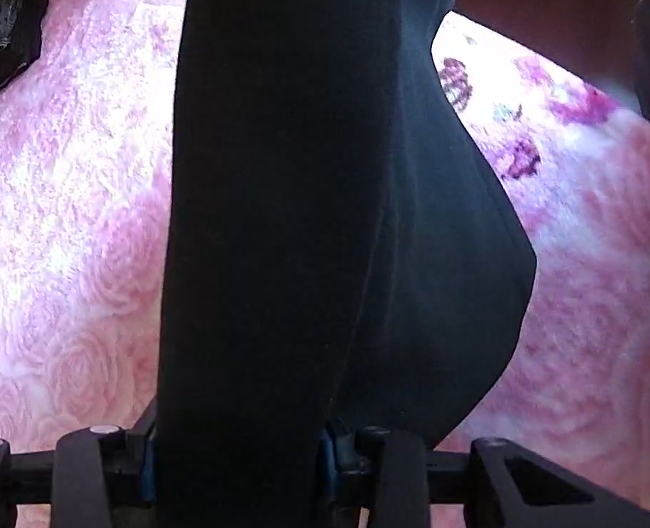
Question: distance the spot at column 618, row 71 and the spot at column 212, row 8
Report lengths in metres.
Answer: Estimated: 0.983 metres.

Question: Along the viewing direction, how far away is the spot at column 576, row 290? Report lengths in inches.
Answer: Roughly 13.1 inches.

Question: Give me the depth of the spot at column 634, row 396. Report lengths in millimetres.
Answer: The camera is 304 millimetres from the spot at column 634, row 396.

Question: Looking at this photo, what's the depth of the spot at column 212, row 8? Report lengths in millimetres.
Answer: Approximately 86 millimetres.

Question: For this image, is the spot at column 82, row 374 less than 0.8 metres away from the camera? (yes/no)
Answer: Yes

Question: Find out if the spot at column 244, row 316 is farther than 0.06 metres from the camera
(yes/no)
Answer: Yes

